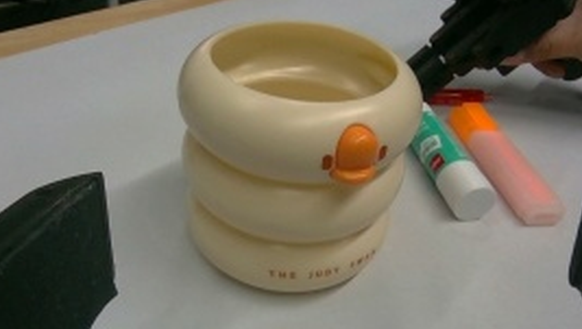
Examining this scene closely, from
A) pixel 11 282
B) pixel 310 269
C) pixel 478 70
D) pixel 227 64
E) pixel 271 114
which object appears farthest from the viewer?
pixel 478 70

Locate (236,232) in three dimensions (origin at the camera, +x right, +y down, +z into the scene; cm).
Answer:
(-2.3, 2.9, 20.3)

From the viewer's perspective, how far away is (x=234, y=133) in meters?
0.172

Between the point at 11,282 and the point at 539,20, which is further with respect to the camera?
the point at 539,20

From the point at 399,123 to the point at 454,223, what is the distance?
117 millimetres

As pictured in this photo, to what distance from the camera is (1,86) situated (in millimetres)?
351

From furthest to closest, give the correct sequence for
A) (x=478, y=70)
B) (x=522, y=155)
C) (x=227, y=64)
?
(x=478, y=70)
(x=522, y=155)
(x=227, y=64)

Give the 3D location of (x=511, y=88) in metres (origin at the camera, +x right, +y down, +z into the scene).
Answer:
(0.197, -0.068, 0.422)

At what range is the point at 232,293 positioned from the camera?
8.69 inches

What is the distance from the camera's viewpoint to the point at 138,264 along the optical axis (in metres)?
0.229

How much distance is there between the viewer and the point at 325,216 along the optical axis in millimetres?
189

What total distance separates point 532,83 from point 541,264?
240 mm

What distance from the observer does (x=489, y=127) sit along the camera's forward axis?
0.330 meters

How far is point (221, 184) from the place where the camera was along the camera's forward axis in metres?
0.191

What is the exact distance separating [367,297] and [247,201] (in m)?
0.082

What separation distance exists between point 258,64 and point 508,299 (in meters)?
0.171

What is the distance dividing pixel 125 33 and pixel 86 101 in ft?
0.407

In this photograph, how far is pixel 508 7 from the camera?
12.53 inches

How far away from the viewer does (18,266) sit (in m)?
0.063

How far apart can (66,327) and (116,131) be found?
0.261 meters

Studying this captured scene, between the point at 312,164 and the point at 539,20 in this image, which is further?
the point at 539,20

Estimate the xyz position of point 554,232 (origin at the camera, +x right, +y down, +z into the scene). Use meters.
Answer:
(0.155, 0.040, 0.274)

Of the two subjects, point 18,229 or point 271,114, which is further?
point 271,114
